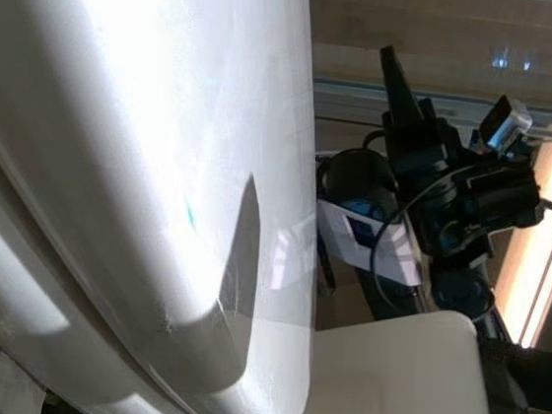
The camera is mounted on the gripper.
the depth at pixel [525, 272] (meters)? 1.892 m, roughly.
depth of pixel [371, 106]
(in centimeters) Depth: 133.2 cm.
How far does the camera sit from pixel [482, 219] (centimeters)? About 63.3 cm from the camera.
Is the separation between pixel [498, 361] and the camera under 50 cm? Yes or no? Yes
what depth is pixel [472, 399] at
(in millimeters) Close to 320 mm.
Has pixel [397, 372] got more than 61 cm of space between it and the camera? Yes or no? No
